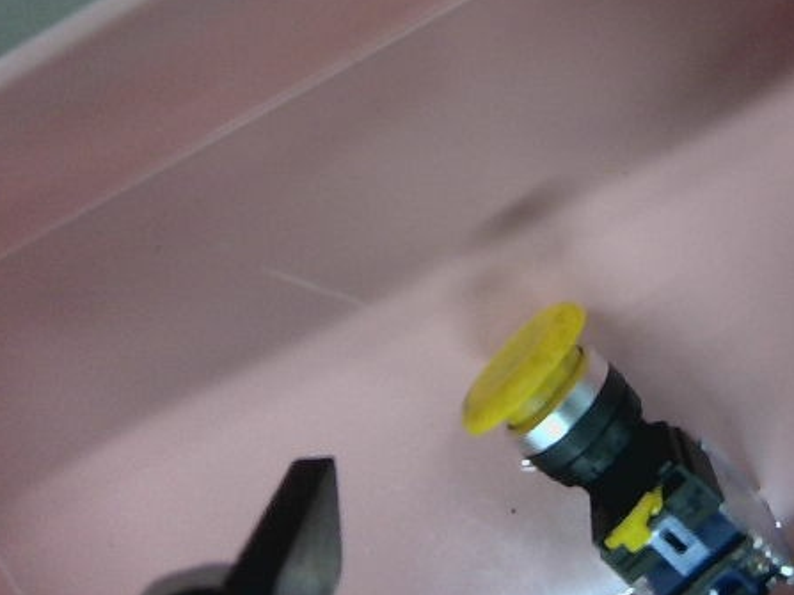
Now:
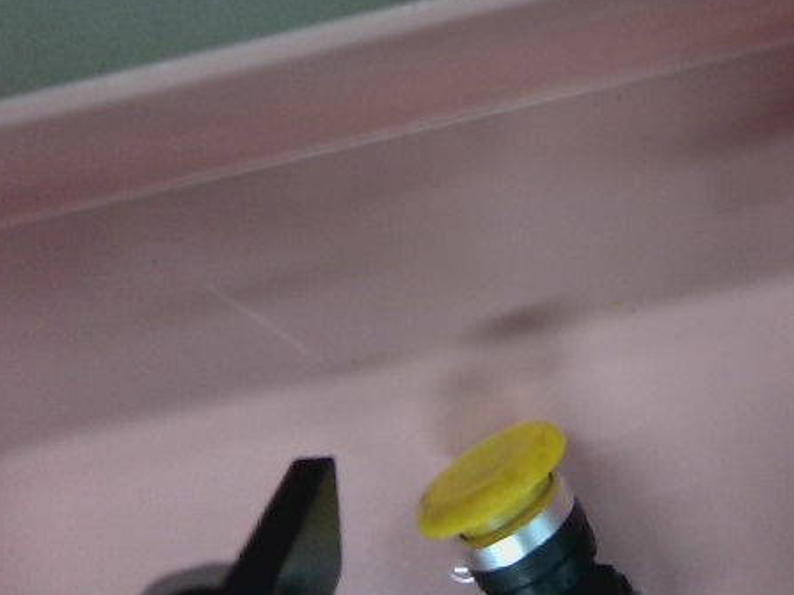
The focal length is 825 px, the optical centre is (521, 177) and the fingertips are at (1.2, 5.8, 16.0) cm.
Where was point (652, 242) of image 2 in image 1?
[626, 103]
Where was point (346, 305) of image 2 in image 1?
[350, 241]
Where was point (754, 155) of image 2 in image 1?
out of view
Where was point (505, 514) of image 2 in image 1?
[541, 394]
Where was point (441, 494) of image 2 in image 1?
[479, 393]
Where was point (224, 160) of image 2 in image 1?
[190, 133]
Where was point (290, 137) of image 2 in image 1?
[239, 91]
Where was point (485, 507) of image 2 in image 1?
[518, 391]
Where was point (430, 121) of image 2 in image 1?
[377, 41]
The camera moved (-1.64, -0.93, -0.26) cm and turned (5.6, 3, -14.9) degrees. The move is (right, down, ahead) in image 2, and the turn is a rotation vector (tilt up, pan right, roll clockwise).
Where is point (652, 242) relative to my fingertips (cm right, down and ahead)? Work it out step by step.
Match in image 1: (626, 103)
Lens distortion: small
Without the rotation = (626, 103) rotated by (-5.6, -3, 14.9) degrees = (588, 207)
Parallax in x = 588 − 652 = -64 px
Pixels from centre = 588 − 521 = 67 px
Depth = (focal length × move right − pixels from centre × move ahead) ÷ parallax = (825 × (-1.64) − 67 × (-0.26)) ÷ (-64) = (-1353 − (-17.42)) ÷ (-64) = -1335.58 ÷ (-64) = 20.9 cm
Right of the camera = (x − centre x) × depth ÷ focal length = (652 − 521) × 20.9 ÷ 825 = 3.3 cm
Down from the camera = (y − centre y) × depth ÷ focal length = (242 − 177) × 20.9 ÷ 825 = 1.6 cm
Offset = (right, down, depth) − fingertips = (3.3, 1.6, 20.9) − (1.2, 5.8, 16.0) = (2.1, -4.2, 4.9) cm
Would the fingertips close on that exact spot? no
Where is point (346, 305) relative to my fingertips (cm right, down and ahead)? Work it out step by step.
Match in image 1: (350, 241)
Lens distortion: small
Without the rotation = (350, 241) rotated by (-5.6, -3, 14.9) degrees = (281, 270)
Parallax in x = 281 − 346 = -65 px
Pixels from centre = 281 − 521 = -240 px
Depth = (focal length × move right − pixels from centre × move ahead) ÷ parallax = (825 × (-1.64) − (-240) × (-0.26)) ÷ (-65) = (-1353 − 62.4) ÷ (-65) = -1415.4 ÷ (-65) = 21.8 cm
Right of the camera = (x − centre x) × depth ÷ focal length = (346 − 521) × 21.8 ÷ 825 = -4.6 cm
Down from the camera = (y − centre y) × depth ÷ focal length = (305 − 177) × 21.8 ÷ 825 = 3.4 cm
Offset = (right, down, depth) − fingertips = (-4.6, 3.4, 21.8) − (1.2, 5.8, 16.0) = (-5.8, -2.4, 5.8) cm
Would the fingertips close on that exact spot? no
